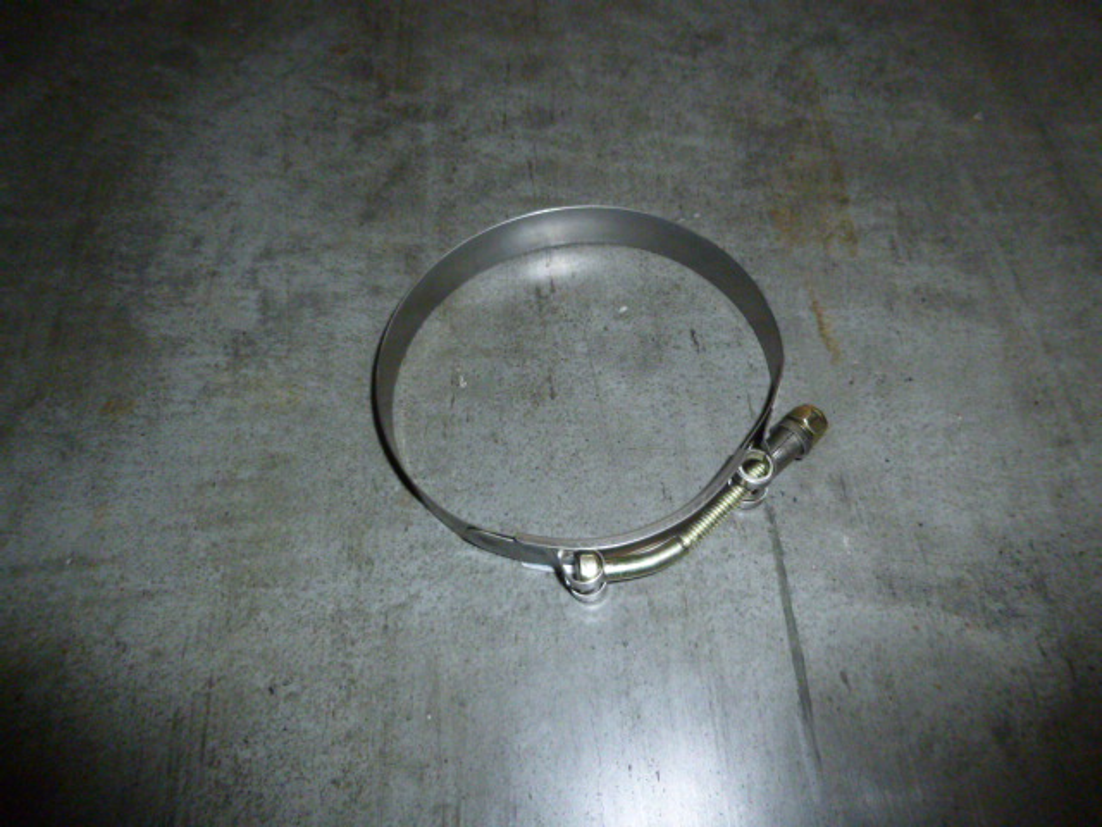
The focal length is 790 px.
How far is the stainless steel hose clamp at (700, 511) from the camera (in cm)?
25.4
